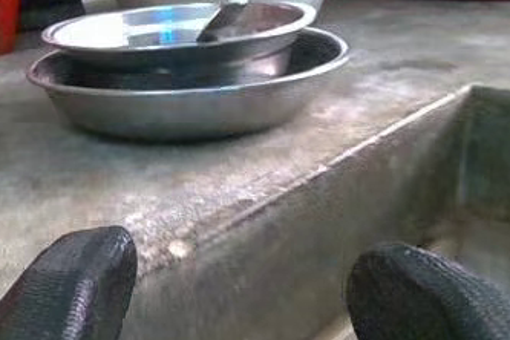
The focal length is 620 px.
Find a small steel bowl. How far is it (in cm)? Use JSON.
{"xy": [146, 34], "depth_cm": 37.4}
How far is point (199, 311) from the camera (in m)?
0.212
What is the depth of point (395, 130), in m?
0.287
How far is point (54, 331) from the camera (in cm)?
6.9
